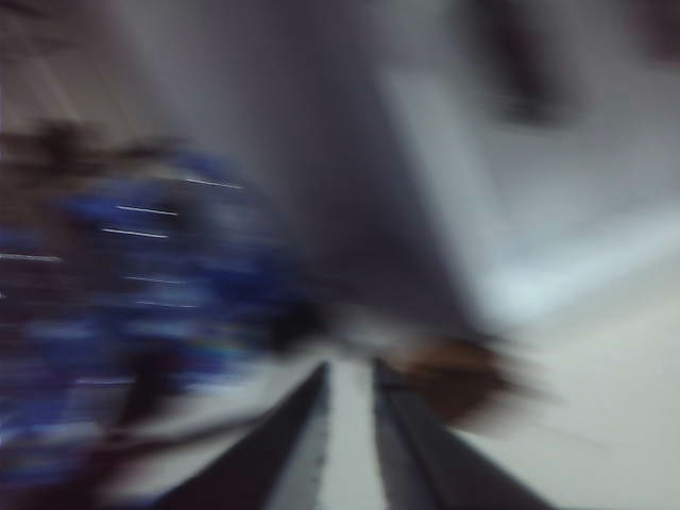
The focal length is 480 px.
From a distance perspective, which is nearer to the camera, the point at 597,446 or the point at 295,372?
the point at 597,446

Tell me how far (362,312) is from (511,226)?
0.187 metres

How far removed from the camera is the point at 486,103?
26.7 cm

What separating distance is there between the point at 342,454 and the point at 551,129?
24.6 centimetres

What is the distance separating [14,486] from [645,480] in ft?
1.347

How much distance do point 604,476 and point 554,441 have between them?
0.032 metres

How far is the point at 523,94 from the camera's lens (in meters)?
0.269

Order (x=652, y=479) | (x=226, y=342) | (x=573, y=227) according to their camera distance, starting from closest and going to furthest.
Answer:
(x=652, y=479)
(x=573, y=227)
(x=226, y=342)

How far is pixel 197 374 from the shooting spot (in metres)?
0.420

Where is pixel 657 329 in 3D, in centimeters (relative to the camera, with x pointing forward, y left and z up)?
(31.5, -20.0, -4.8)

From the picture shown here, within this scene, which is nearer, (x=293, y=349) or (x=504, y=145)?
(x=504, y=145)

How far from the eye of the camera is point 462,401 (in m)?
0.329

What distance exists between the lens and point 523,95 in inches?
10.60

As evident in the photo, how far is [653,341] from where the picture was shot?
31.2 centimetres

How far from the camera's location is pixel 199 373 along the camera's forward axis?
0.419 m

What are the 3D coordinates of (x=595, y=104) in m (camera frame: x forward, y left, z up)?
(0.286, -0.146, 0.090)

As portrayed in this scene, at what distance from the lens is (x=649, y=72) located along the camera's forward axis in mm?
284

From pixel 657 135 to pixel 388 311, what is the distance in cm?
24.9

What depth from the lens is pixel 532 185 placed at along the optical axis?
302mm

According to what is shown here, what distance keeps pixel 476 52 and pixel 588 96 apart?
0.079 meters

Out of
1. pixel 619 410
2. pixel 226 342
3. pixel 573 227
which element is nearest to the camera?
pixel 619 410

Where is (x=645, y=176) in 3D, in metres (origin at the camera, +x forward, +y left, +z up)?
(0.321, -0.196, 0.053)

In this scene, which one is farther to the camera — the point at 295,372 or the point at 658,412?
the point at 295,372
